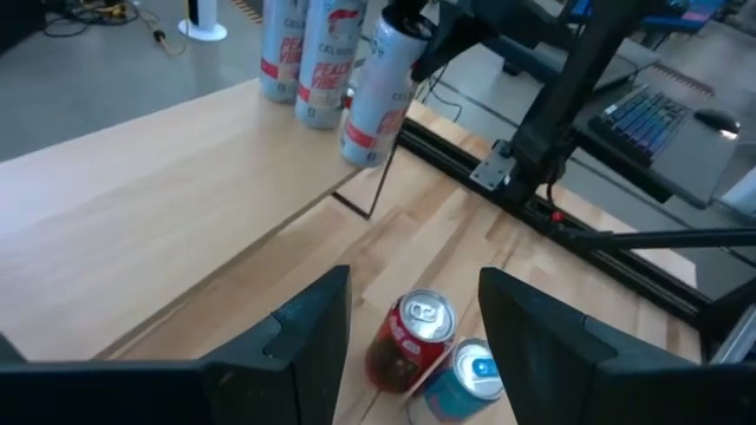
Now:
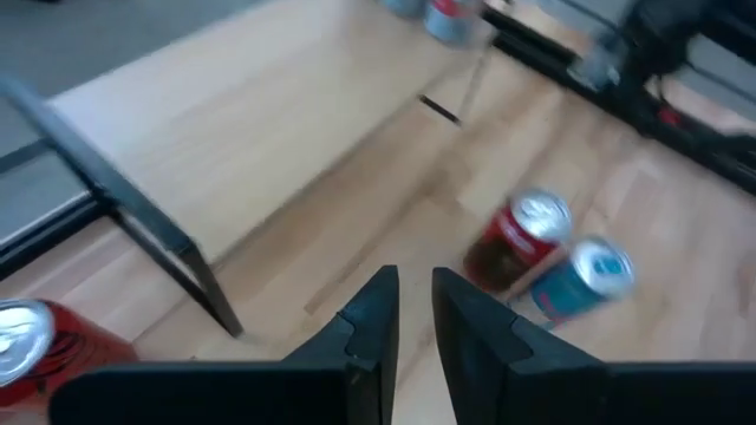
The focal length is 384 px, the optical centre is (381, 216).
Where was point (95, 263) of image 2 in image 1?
out of view
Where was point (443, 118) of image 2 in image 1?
[353, 213]
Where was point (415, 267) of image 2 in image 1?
hidden
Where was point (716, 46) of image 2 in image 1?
[592, 158]
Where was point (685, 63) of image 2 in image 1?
[562, 174]
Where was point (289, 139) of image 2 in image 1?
[172, 239]
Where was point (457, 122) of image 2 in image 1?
[366, 217]
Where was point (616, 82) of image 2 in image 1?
[510, 186]
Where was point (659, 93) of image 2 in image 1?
[549, 199]
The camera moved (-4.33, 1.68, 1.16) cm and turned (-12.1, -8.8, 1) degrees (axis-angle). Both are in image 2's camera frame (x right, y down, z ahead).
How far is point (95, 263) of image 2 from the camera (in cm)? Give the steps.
Match in image 1: out of view, so can't triangulate
Depth: about 37.6 cm
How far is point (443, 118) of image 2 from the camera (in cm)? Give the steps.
Match in image 1: (353, 213)
Lens distortion: small
Corrected for the turn = (353, 213) rotated by (12.1, 8.8, -1) degrees = (412, 130)
Parallax in x = 412 - 443 = -31 px
Pixels from centre = 412 - 381 = 31 px
Depth = (focal length * move right - pixels from centre * move ahead) / parallax = (384 * (-4.33) - 31 * 1.16) / (-31) = (-1662.72 - 35.96) / (-31) = -1698.68 / (-31) = 54.8 cm
